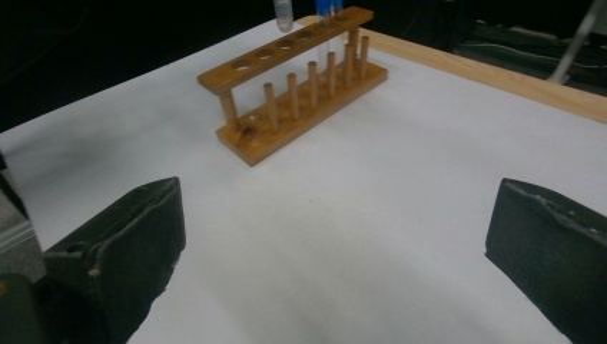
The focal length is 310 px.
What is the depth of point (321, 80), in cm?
41.0
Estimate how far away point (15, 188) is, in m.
0.340
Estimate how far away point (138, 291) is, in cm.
6.7
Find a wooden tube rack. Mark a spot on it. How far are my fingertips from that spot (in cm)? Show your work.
Where the fingertips would meet: at (327, 190), depth ≈ 11.2 cm
Wooden tube rack: at (255, 132), depth ≈ 35.1 cm
Ahead = object depth - fingertip depth = 35.1 - 11.2 = 23.9 cm
Right of the fingertips ≈ -6.2 cm
Down from the fingertips ≈ -5.0 cm
Distance = √(ahead² + right² + down²) = √(23.9² + (-6.2)² + (-5.0)²) = 25.2 cm
